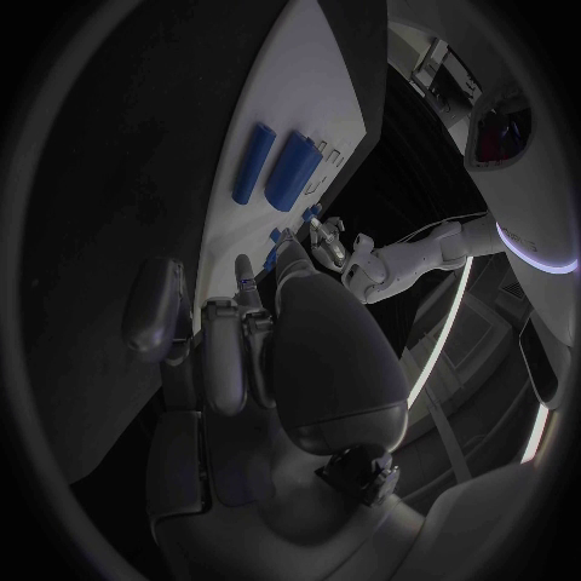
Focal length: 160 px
depth excess of the spot at [201, 288] over the spot at [289, 155] (cm):
5.3
the spot at [233, 185] depth (from camera) (cm):
10.7
viewer distance to the spot at [274, 216] (cm):
21.2
the spot at [251, 187] camera distance (cm):
10.3
the spot at [310, 155] depth estimate (cm):
11.5
